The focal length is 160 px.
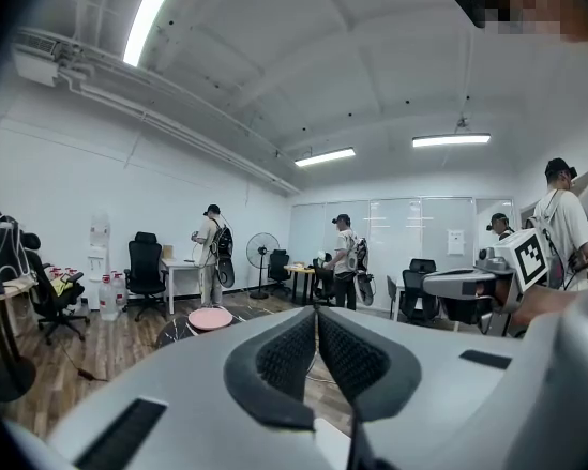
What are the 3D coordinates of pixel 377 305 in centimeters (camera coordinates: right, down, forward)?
(167.1, 146.3, 287.7)

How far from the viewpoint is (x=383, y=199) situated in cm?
307.1

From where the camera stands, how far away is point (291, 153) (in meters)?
3.803

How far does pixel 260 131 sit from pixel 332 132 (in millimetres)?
1618

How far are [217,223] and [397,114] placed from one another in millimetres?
3534

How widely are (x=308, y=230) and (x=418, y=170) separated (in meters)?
2.875

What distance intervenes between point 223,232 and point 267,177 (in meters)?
1.792

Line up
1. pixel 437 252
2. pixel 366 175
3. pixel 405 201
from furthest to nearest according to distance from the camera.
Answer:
pixel 366 175 > pixel 405 201 > pixel 437 252

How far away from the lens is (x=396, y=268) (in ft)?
9.116

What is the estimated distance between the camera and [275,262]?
388.2 cm

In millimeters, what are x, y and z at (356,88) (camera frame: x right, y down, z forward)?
(933, -2379, 1927)

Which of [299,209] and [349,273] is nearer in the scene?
[349,273]

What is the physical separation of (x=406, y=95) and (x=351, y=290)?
3.316 m

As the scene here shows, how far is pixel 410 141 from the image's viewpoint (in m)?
2.610

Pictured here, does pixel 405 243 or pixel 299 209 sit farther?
pixel 299 209

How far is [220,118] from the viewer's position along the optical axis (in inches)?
99.72

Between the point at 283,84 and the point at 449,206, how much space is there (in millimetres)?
3786

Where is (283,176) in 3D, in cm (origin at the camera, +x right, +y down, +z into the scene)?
(-30.4, -157.1, 417.5)

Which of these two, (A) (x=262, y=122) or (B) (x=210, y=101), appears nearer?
(B) (x=210, y=101)

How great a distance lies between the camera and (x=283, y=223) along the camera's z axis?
14.480 feet

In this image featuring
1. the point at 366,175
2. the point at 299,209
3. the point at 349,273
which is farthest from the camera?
the point at 299,209

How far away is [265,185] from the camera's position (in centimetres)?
402.6

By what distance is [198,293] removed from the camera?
2774 mm
